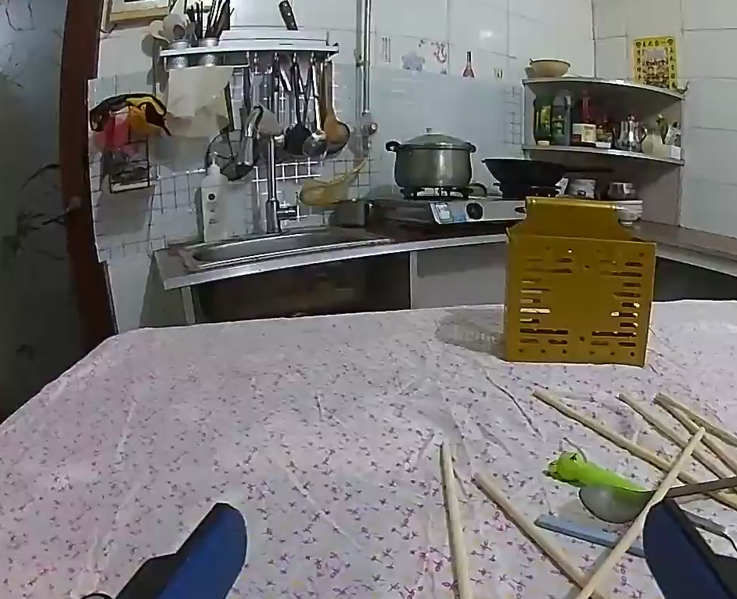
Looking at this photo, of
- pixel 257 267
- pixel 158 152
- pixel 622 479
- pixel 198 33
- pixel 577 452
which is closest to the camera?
pixel 622 479

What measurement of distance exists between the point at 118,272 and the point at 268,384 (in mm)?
1242

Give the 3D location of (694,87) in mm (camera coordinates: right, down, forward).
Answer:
(1399, -1037, 1677)

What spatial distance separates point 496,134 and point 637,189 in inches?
29.66

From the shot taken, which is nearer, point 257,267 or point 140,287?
point 257,267

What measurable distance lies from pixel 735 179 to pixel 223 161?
2.00 m

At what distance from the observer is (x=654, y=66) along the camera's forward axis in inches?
72.45

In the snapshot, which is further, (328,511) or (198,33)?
(198,33)

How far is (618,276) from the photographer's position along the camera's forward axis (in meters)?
0.43

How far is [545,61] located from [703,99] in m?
0.74

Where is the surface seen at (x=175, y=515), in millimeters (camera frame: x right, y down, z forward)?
(-125, 128, 263)

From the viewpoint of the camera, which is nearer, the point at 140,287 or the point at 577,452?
the point at 577,452

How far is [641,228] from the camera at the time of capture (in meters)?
1.71

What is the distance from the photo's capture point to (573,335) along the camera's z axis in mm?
455

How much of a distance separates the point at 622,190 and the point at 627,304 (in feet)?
6.17

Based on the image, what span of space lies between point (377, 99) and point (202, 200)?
0.73 meters

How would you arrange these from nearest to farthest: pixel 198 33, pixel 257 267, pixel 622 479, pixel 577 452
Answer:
pixel 622 479 < pixel 577 452 < pixel 257 267 < pixel 198 33

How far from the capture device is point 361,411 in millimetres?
386

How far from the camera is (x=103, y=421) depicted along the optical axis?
1.264 feet

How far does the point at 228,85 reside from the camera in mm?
1410

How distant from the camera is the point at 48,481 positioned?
292 mm

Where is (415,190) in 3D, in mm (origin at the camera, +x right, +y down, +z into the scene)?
(137, -340, 1480)

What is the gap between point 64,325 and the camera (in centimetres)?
138.9
